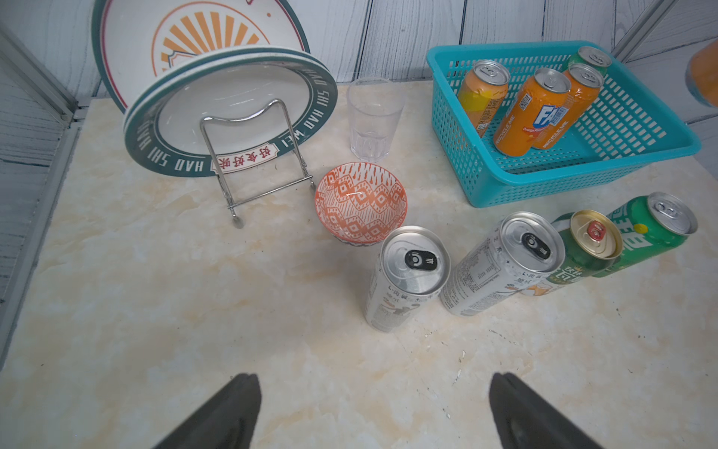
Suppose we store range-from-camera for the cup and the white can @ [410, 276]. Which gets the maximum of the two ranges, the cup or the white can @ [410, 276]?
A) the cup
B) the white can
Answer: A)
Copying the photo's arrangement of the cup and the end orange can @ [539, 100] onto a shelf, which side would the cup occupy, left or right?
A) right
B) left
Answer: B)
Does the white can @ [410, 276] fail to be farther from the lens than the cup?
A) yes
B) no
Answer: A)
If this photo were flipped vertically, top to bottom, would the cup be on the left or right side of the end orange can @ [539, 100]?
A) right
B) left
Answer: B)
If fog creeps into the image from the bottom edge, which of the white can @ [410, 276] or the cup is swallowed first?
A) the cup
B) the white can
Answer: B)
